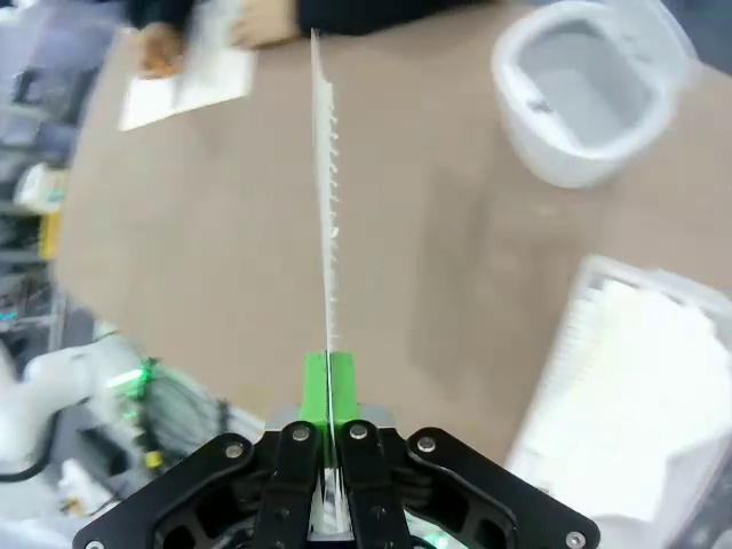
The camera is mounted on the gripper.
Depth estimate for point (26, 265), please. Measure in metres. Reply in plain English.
The distance between the lens and point (26, 265) is 2.094 m.
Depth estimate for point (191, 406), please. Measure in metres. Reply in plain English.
The distance between the lens and point (191, 406) is 0.752 m.
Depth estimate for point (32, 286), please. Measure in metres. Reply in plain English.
The distance between the lens and point (32, 286) is 2.192 m.
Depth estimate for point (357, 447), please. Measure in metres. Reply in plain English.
The distance between the lens and point (357, 447) is 0.099 m.
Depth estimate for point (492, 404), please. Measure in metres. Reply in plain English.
The distance between the lens and point (492, 404) is 0.424 m.
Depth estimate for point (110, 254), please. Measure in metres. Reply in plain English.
The distance between the lens and point (110, 254) is 0.630 m.
